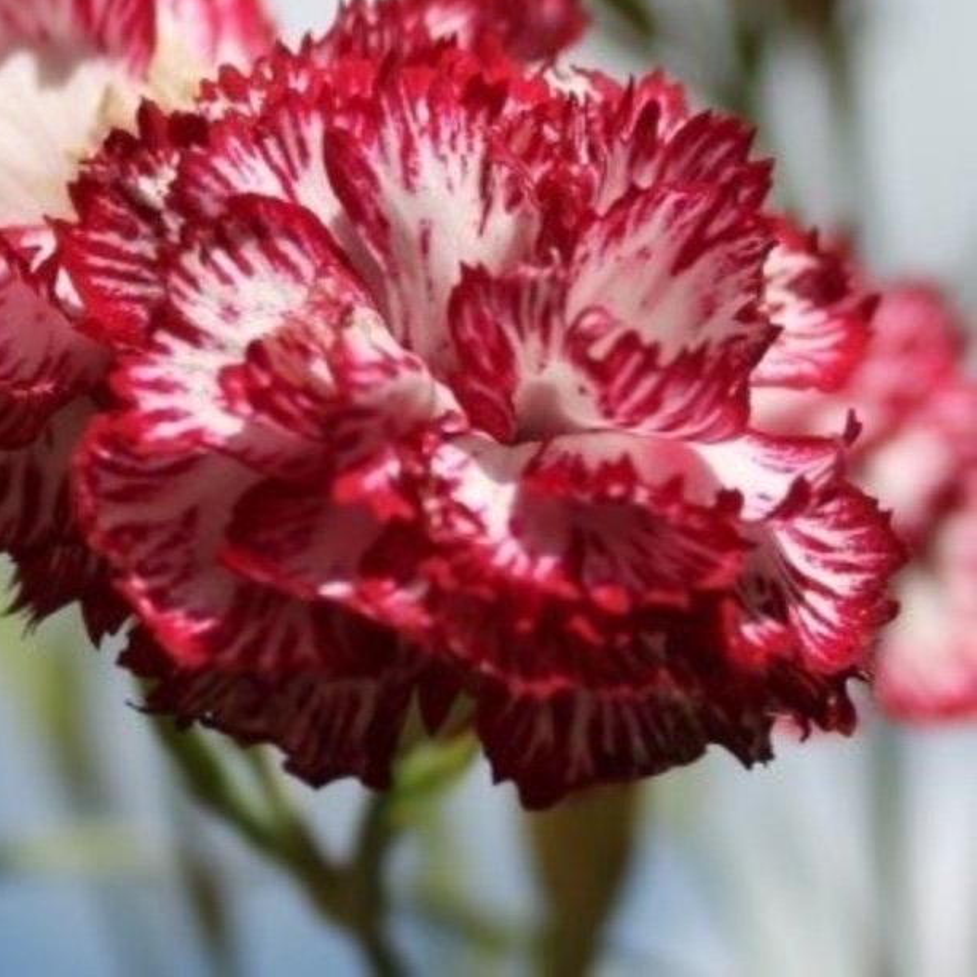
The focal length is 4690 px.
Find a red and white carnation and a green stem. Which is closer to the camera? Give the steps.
Red and white carnation: pixel (470, 418), depth ≈ 24.3 cm
Green stem: pixel (888, 845), depth ≈ 34.7 cm
Compare the depths: 24.3 < 34.7
Closer: red and white carnation
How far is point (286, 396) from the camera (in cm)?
24.1
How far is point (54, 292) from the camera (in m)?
0.248
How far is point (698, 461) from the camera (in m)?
0.244
